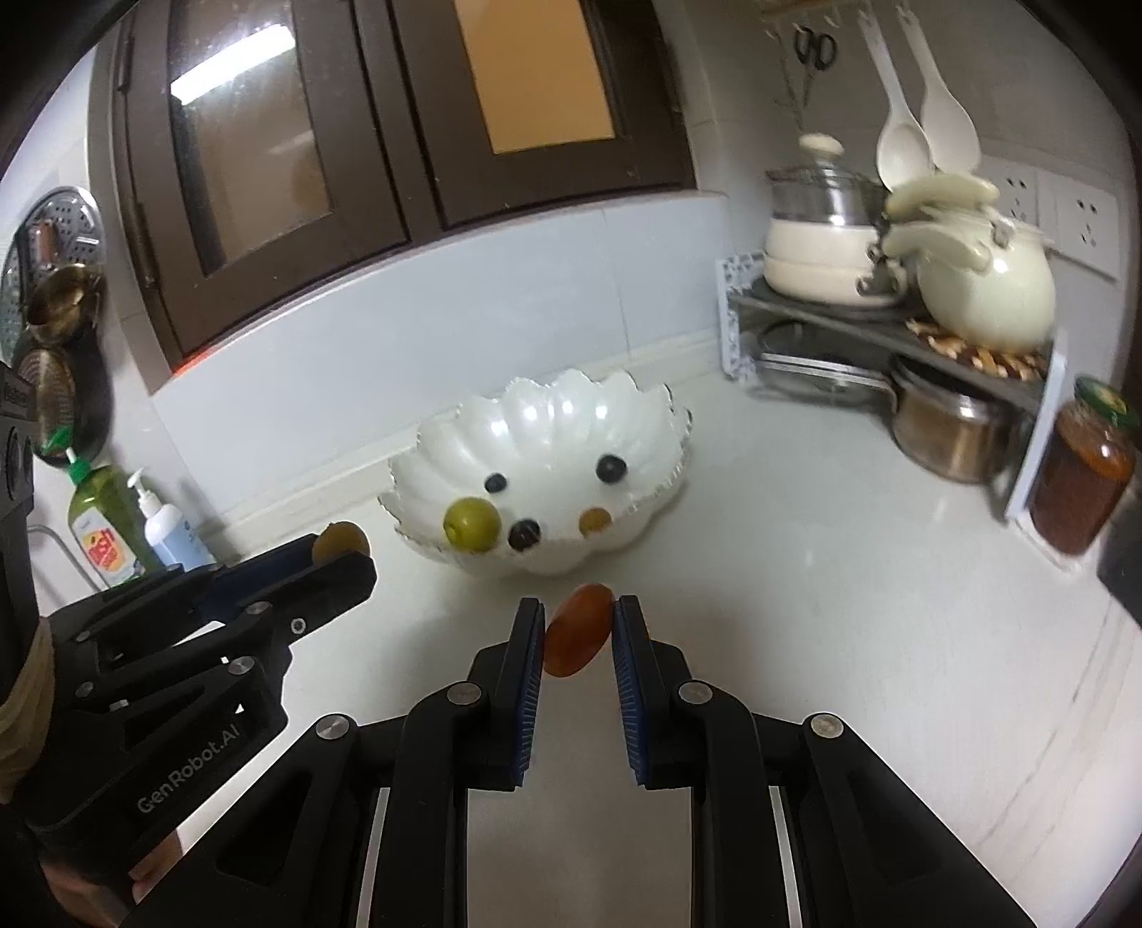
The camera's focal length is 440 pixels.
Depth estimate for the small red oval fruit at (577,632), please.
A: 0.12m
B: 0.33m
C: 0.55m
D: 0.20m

A: 0.12m

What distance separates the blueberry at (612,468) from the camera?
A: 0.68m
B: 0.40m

B: 0.40m

